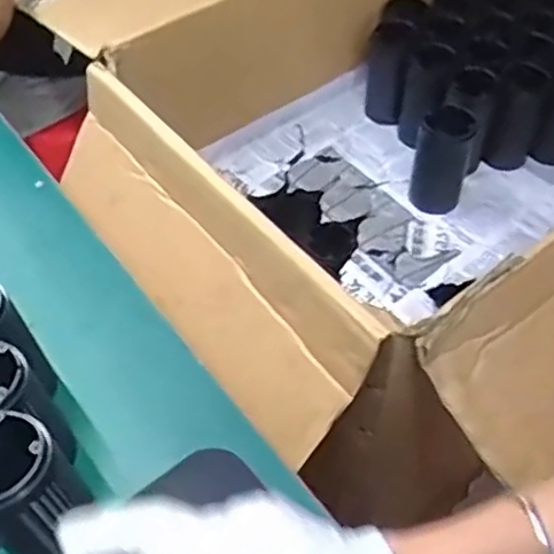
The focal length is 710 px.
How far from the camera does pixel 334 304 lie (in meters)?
0.46

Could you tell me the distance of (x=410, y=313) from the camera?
2.212 ft

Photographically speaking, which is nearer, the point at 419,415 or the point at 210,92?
the point at 419,415

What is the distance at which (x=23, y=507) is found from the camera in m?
0.36

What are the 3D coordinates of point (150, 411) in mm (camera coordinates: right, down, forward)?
(-87, 93, 491)

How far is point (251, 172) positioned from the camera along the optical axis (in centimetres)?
79.0

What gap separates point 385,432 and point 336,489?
74mm

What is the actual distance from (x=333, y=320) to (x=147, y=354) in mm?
144

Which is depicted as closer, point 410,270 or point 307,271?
point 307,271

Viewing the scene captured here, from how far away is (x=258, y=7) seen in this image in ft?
2.37

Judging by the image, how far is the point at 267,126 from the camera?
832 mm

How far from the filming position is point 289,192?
0.78 meters

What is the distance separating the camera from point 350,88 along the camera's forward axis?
851 mm

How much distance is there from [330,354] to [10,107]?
0.80 meters

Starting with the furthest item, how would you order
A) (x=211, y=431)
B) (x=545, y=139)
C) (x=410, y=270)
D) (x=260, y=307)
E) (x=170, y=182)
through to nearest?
(x=545, y=139) > (x=410, y=270) > (x=170, y=182) > (x=260, y=307) > (x=211, y=431)

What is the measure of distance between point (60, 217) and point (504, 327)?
14.76 inches

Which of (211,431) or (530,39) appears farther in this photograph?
(530,39)

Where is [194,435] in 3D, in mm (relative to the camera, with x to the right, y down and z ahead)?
(-55, 106, 473)

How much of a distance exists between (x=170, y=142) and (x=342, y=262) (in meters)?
0.23

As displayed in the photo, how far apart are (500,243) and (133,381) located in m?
0.42

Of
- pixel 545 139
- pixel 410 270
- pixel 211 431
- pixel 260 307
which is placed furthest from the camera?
pixel 545 139

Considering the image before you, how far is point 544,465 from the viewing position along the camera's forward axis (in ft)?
1.51

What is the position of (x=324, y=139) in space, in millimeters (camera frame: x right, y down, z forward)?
(55, -159, 827)
